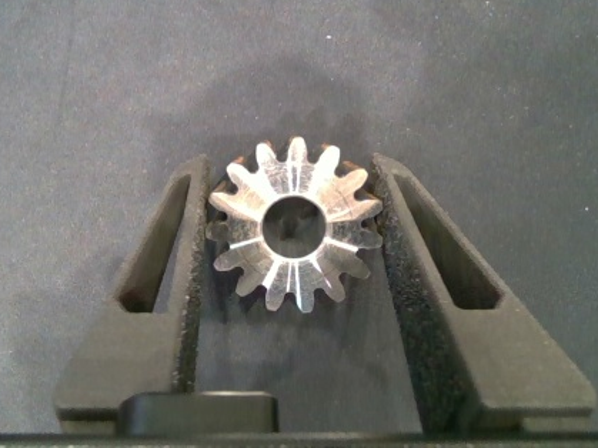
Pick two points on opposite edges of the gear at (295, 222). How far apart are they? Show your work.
Actual size ≈ 3.7 cm
Endpoints: (292, 292), (299, 137)
Size in the image = √((299 - 292)² + (292 - 137)²) = 155 px
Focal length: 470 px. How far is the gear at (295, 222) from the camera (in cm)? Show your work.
Distance from the camera = focal length × actual size / size in the image = 470 × 3.7 / 155 = 11.2 cm
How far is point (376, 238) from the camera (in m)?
0.109
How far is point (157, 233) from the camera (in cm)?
9.3
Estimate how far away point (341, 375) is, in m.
0.137
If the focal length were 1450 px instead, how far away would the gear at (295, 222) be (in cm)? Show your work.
Distance from the camera = focal length × actual size / size in the image = 1450 × 3.7 / 155 = 34.6 cm
